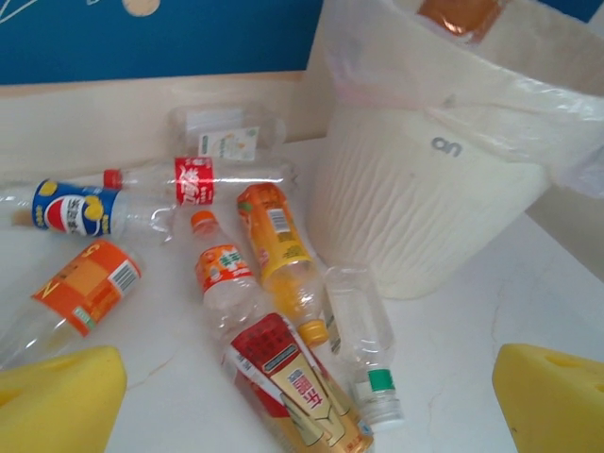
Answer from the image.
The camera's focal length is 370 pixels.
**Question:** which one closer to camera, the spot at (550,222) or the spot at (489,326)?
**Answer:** The spot at (489,326).

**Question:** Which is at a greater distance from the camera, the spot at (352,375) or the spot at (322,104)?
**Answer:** The spot at (322,104).

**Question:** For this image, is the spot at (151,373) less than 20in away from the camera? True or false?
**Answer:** True.

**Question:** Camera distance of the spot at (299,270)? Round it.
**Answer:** Roughly 16in.

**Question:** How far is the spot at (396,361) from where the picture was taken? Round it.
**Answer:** Roughly 16in.

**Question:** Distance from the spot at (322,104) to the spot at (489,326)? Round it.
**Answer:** Roughly 16in.

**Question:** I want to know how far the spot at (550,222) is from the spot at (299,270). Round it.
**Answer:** Roughly 22in.

